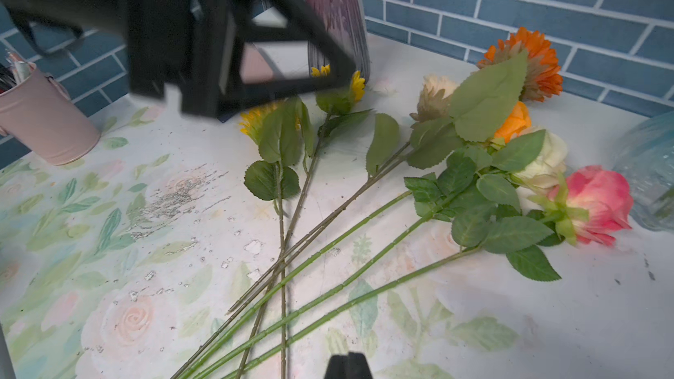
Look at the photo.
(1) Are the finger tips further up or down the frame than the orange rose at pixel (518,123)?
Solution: In the frame, the finger tips appear further down.
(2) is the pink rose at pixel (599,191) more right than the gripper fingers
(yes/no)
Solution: yes
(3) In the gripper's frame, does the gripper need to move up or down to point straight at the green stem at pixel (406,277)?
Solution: To aim directly at the green stem at pixel (406,277), the end effector must shift, in its own frame, down.
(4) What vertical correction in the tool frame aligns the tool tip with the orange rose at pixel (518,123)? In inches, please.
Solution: For the arm to point straight at the orange rose at pixel (518,123), its up/down shift in the tool frame is 1.0 in up.
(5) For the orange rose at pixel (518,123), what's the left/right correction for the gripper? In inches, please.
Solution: With respect to the gripper tips, the lateral displacement of the orange rose at pixel (518,123) is 8.2 in to the right.
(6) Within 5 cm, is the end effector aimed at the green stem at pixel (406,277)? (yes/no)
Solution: no
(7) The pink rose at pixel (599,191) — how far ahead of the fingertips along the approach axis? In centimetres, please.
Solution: Looking down the gripper's axis, the fingertips are behind the pink rose at pixel (599,191) by 18.1 cm.
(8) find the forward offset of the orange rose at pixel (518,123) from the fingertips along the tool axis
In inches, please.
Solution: The remaining forward travel before the fingers are even with the orange rose at pixel (518,123) is 10.9 in.
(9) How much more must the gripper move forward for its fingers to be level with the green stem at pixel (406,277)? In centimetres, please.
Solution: In the pointing direction, the distance still to close between the jaws and the green stem at pixel (406,277) is 16.7 cm.
